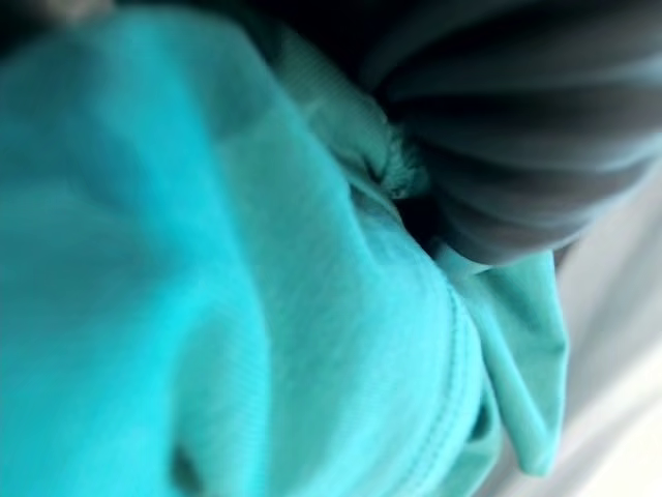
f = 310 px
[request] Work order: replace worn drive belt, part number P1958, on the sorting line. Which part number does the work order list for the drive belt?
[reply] P1958
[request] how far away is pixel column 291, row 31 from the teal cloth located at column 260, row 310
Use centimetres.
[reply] Approx. 5.7 centimetres.
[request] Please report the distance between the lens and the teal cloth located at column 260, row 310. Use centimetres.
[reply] Approx. 5.8 centimetres.
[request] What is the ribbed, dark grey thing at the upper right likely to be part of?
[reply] The robot's gripper
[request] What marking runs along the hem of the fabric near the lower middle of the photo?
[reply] A line of stitching runs along the hem.
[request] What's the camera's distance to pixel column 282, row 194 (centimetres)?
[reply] Approx. 6.1 centimetres.
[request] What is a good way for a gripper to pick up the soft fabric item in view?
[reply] Pinch a loose fold gently
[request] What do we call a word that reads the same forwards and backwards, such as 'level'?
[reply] A word that reads the same in both directions is called a palindrome.
